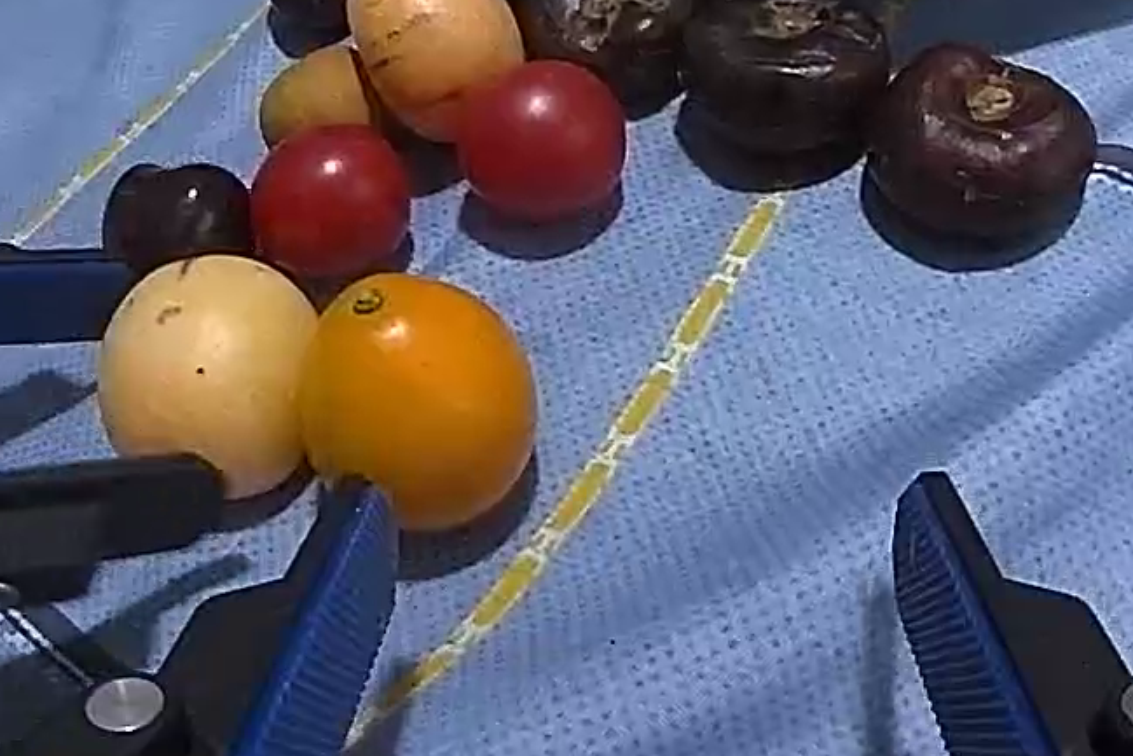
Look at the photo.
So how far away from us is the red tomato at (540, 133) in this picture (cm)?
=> around 19.4 centimeters
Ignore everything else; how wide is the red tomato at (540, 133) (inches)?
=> around 1.2 inches
